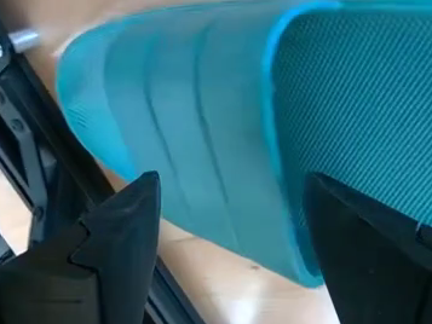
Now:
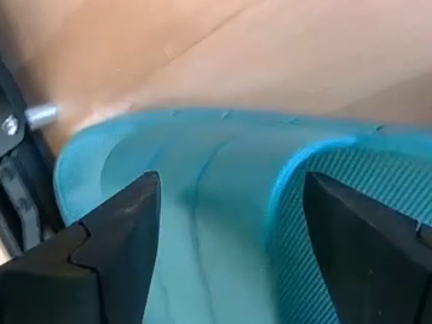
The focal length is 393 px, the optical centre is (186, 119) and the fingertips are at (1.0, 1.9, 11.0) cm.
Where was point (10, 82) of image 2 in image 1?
out of view
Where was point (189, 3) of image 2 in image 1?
out of view
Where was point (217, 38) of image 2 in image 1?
out of view
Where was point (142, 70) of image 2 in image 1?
out of view
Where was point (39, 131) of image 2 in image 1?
[23, 55]
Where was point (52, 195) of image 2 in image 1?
[51, 107]
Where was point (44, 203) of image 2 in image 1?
[36, 123]
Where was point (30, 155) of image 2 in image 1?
[18, 78]
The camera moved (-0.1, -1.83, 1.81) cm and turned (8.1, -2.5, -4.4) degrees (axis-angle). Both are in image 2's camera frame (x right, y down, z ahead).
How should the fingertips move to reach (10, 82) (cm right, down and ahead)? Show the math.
Same point in image 1: out of view, so can't triangulate
Estimated depth ≈ 21.3 cm
Right of the camera = (x - centre x) * depth / focal length = (10 - 186) * 21.3 / 393 = -9.5 cm
Down from the camera = (y - centre y) * depth / focal length = (82 - 119) * 21.3 / 393 = -2.0 cm
From the fingertips = (right, down, depth) - fingertips = (-9.5, -2.0, 21.3) - (1.0, 1.9, 11.0) = (-10.5, -3.9, 10.3) cm
Between the fingers? no
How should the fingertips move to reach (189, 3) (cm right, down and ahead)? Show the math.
Same point in image 1: out of view, so can't triangulate
Estimated depth ≈ 16.5 cm
Right of the camera = (x - centre x) * depth / focal length = (189 - 186) * 16.5 / 393 = 0.1 cm
Down from the camera = (y - centre y) * depth / focal length = (3 - 119) * 16.5 / 393 = -4.9 cm
From the fingertips = (right, down, depth) - fingertips = (0.1, -4.9, 16.5) - (1.0, 1.9, 11.0) = (-0.9, -6.8, 5.5) cm
Between the fingers? no
